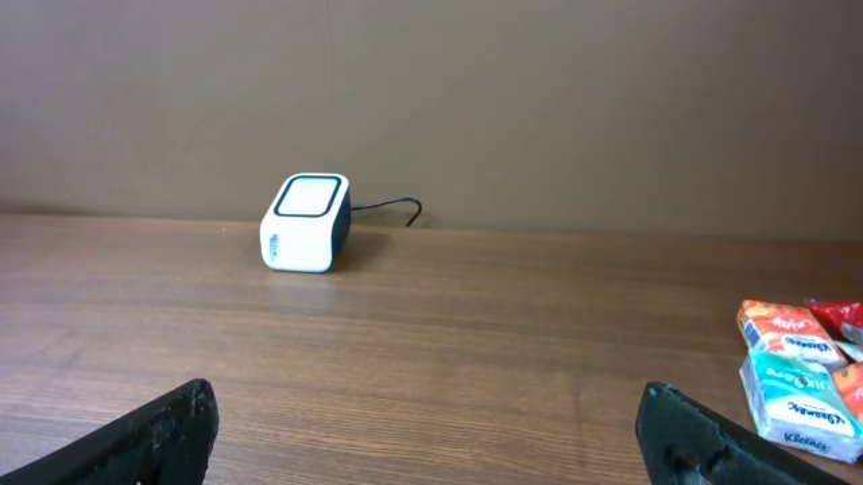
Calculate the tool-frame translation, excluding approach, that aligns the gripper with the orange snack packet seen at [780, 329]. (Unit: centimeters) 29.5 centimeters right, 14.7 centimeters down.
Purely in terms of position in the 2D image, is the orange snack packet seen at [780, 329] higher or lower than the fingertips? Higher.
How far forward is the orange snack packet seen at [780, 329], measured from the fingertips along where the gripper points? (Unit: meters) 0.231 meters.
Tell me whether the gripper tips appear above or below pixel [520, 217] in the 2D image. Below.
